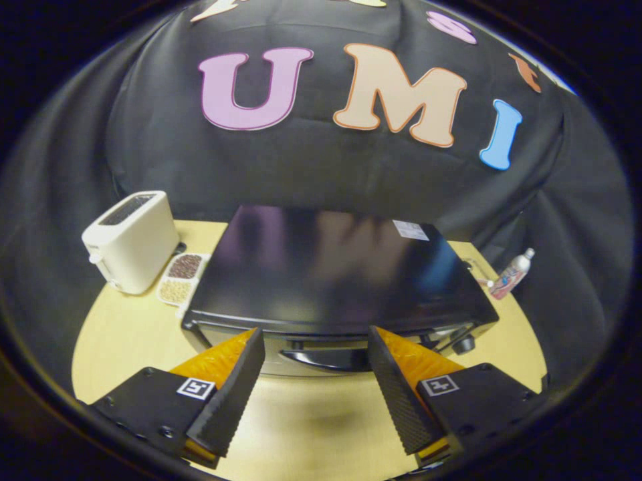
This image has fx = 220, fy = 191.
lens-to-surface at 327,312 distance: 17.2cm.
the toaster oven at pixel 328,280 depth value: 20.6cm.
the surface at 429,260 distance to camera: 26.0cm.
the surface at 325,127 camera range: 49.2cm.
